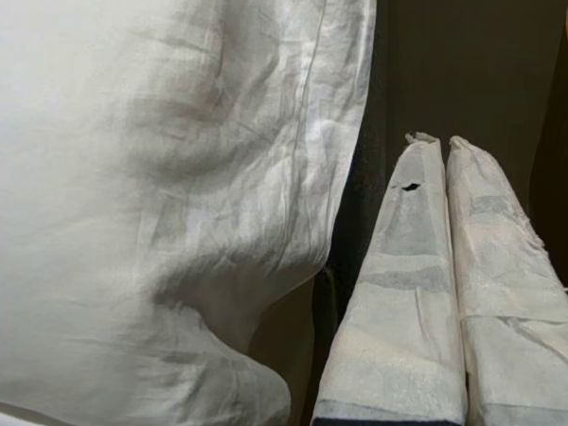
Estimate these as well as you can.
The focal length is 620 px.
Input: Depth ordering question: the point at (217, 216) in front of the point at (2, 386) relative to the camera?
(A) No (B) Yes
Output: (A)
Input: Distance of the point at (206, 420) from the lens?
(A) 25.8 cm (B) 14.5 cm
Output: (A)
Input: Can you tell how far the point at (94, 26) is from the camera?
(A) 116.1 cm (B) 237.9 cm (C) 27.6 cm (D) 56.6 cm
Output: (C)
Input: Could you check which is nearer to the camera, the point at (313, 246) or the point at (112, 253)?
(A) the point at (313, 246) (B) the point at (112, 253)
Output: (B)
Input: The point at (268, 347) and the point at (217, 216): distance?
(A) 14.2 cm (B) 28.8 cm
Output: (A)
